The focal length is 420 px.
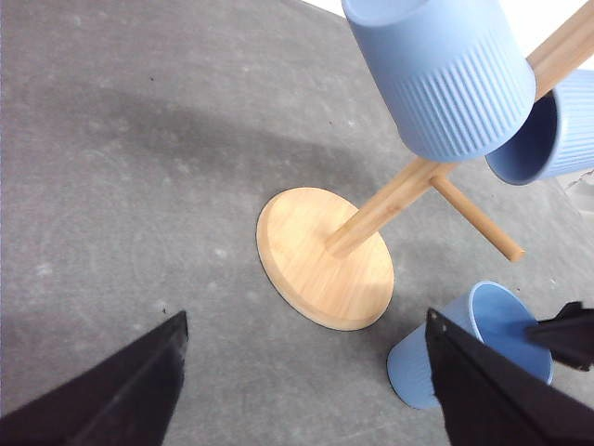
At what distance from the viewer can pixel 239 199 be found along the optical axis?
1.309 feet

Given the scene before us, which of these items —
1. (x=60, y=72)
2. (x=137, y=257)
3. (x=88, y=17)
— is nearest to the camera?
(x=137, y=257)

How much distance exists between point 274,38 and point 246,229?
0.35m

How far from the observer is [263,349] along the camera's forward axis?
0.32m

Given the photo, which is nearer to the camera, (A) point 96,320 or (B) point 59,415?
(B) point 59,415

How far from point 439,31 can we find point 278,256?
0.760 feet

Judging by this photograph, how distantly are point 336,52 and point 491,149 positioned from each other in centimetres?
50.9

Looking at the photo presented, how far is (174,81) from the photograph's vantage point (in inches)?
17.43

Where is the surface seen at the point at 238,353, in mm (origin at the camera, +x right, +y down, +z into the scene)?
(-52, 97, 312)

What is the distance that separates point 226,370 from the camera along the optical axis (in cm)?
30.1

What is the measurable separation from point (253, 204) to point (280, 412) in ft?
0.61

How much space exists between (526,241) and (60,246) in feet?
2.08

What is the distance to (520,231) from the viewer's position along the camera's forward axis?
669mm

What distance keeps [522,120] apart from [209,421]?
263 millimetres

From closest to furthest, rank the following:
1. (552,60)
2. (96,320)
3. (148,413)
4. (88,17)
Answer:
1. (148,413)
2. (552,60)
3. (96,320)
4. (88,17)

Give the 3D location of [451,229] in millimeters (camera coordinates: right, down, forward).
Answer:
(191, 10, 567)

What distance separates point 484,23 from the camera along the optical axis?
0.18 m

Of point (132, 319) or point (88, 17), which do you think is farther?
point (88, 17)

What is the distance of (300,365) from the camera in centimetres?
33.3

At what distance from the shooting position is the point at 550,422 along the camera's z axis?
0.242ft

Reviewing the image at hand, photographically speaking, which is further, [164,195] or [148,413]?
[164,195]

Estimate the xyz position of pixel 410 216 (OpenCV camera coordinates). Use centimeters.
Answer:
(12.8, -0.7, 53.2)

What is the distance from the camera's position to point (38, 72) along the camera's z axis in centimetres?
35.9
